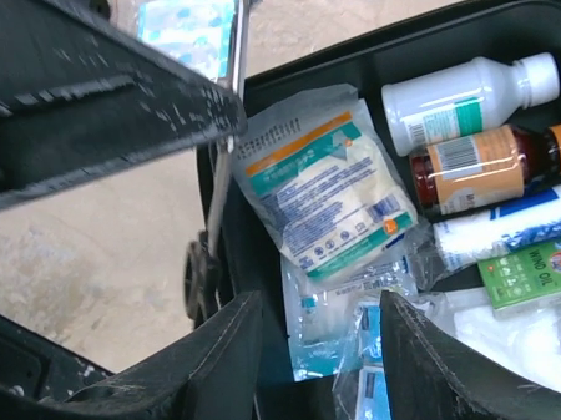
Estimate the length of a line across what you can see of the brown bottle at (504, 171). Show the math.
Physical size ≈ 4.1 cm
Endpoints: (493, 130), (512, 198)
Size in the image = √((512 − 493)² + (198 − 130)²) = 71 px
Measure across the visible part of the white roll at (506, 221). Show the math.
Physical size ≈ 2.7 cm
Endpoints: (501, 205), (515, 249)
Size in the image = √((515 − 501)² + (249 − 205)²) = 46 px
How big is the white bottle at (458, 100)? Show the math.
Physical size ≈ 10.0 cm
Endpoints: (388, 122), (557, 71)
Size in the image = √((557 − 388)² + (122 − 71)²) = 177 px
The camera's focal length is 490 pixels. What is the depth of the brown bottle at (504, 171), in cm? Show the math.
Distance from the camera = focal length × physical size ÷ size in the image = 490 × 4.1 ÷ 71 = 28.3 cm
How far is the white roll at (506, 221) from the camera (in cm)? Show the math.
Distance from the camera = focal length × physical size ÷ size in the image = 490 × 2.7 ÷ 46 = 28.8 cm
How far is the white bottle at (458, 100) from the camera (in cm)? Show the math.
Distance from the camera = focal length × physical size ÷ size in the image = 490 × 10.0 ÷ 177 = 27.7 cm
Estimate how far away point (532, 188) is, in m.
0.285
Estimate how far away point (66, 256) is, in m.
0.417
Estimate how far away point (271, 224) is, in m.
0.321
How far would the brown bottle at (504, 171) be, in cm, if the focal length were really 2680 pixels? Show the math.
Distance from the camera = focal length × physical size ÷ size in the image = 2680 × 4.1 ÷ 71 = 154.8 cm
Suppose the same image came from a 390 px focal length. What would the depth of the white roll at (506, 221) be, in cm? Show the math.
Distance from the camera = focal length × physical size ÷ size in the image = 390 × 2.7 ÷ 46 = 22.9 cm
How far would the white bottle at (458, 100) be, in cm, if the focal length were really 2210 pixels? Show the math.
Distance from the camera = focal length × physical size ÷ size in the image = 2210 × 10.0 ÷ 177 = 124.9 cm
